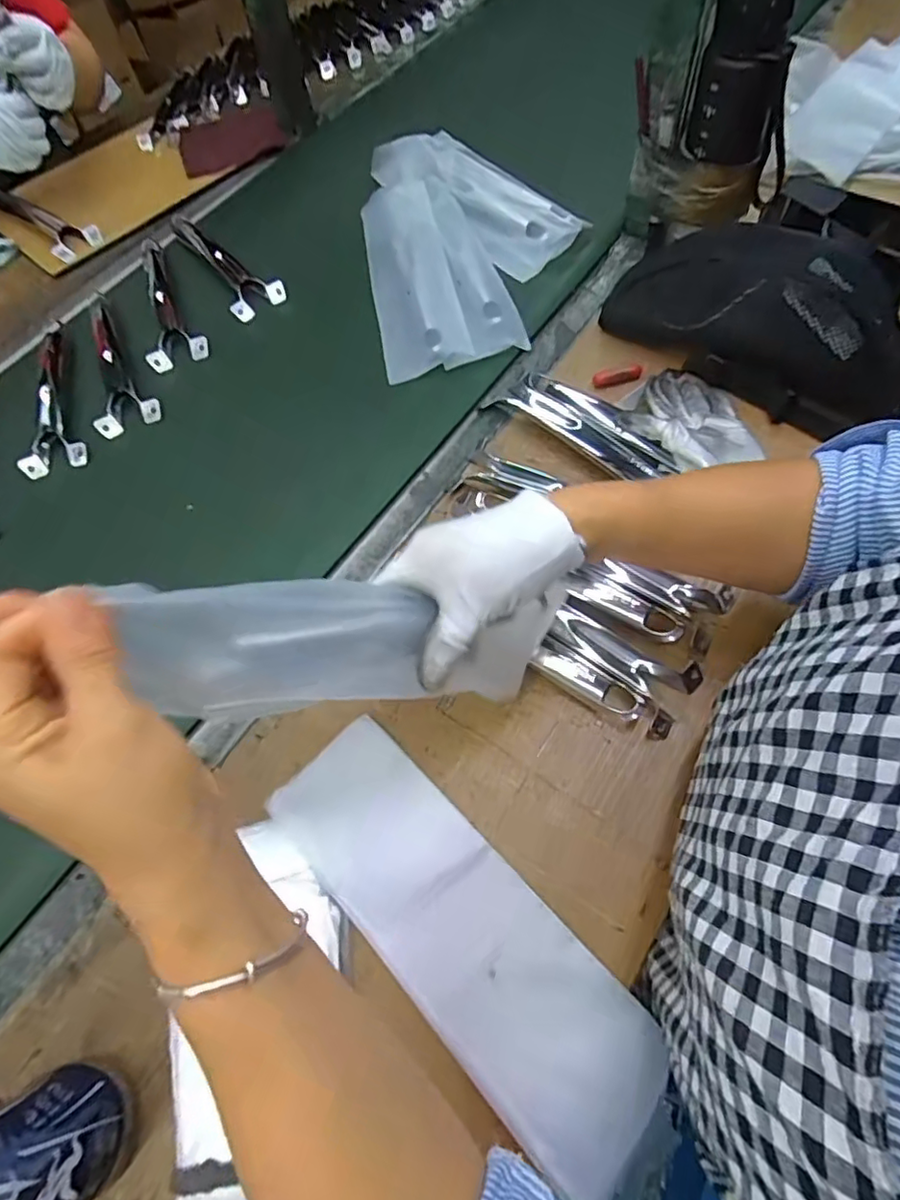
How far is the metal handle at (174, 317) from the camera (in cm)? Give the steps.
Opposite edges: (145, 242), (204, 360)
Physical size ≈ 15.3 cm
Size in pixels = √((204 − 145)² + (360 − 242)²) = 132 px
Focal length ≈ 590 px
Depth = focal length × physical size / size in pixels = 590 × 15.3 / 132 = 68.4 cm
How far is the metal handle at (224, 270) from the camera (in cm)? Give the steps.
Opposite edges: (177, 218), (251, 322)
Physical size ≈ 15.3 cm
Size in pixels = √((251 − 177)² + (322 − 218)²) = 128 px
Depth = focal length × physical size / size in pixels = 590 × 15.3 / 128 = 70.5 cm
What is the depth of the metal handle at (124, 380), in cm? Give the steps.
Opposite edges: (94, 304), (157, 423)
Physical size ≈ 14.6 cm
Size in pixels = √((157 − 94)² + (423 − 304)²) = 135 px
Depth = focal length × physical size / size in pixels = 590 × 14.6 / 135 = 63.8 cm
